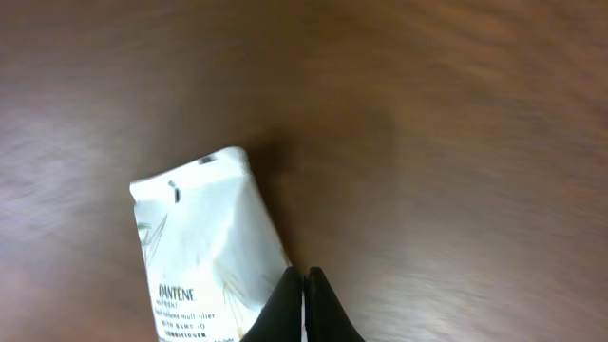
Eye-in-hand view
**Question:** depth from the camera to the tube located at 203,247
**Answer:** Roughly 0.141 metres

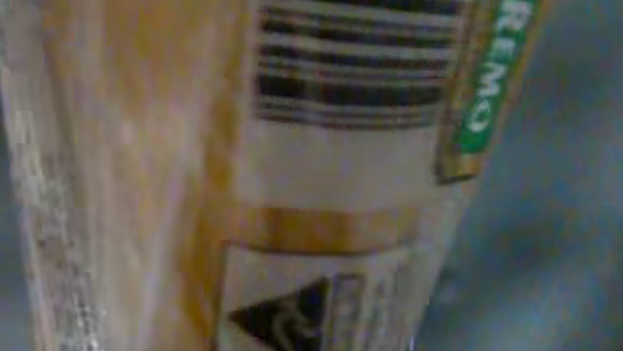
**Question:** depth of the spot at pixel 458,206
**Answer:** Roughly 0.103 metres

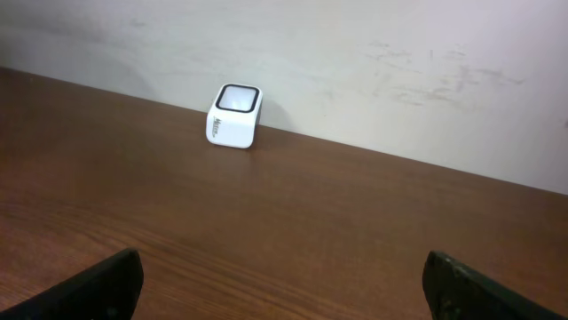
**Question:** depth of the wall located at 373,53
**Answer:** Roughly 0.539 metres

